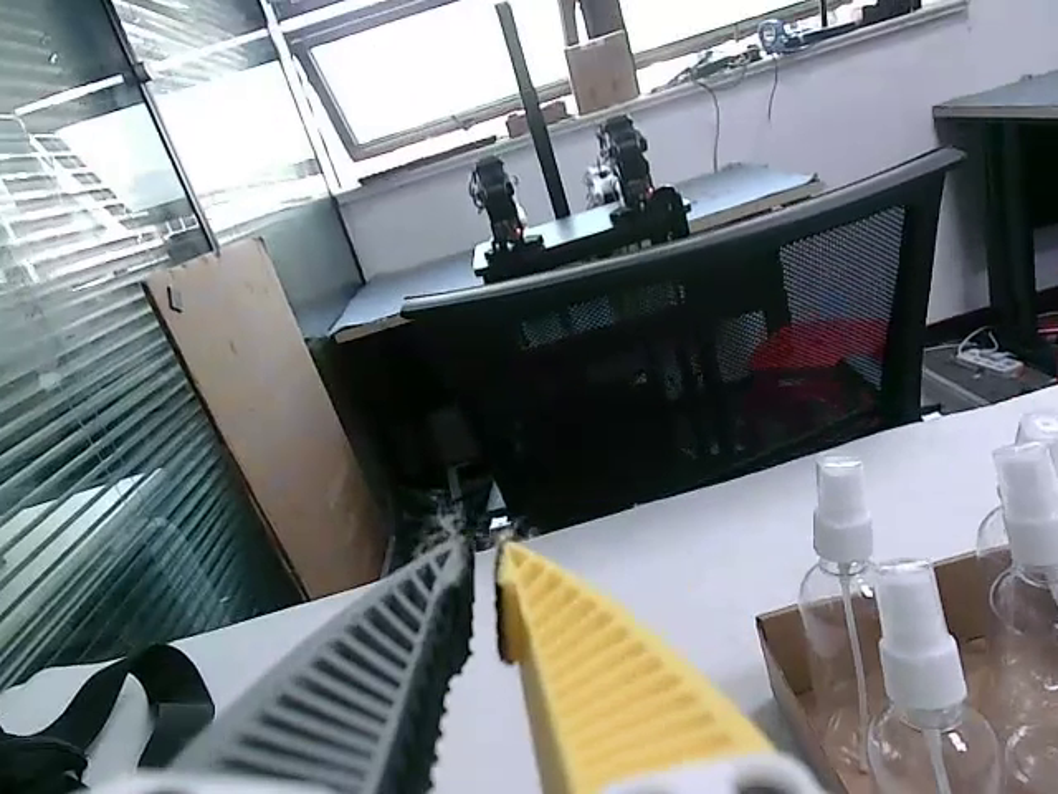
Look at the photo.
<question>Which direction, left or right, would you tug the bottle at (931, 743) to get it nearer the middle of the image?</question>
<answer>left</answer>
<question>If the photo were rotated 360 degrees, which side would the bottle at (931, 743) end up on, left or right?</question>
<answer>right</answer>
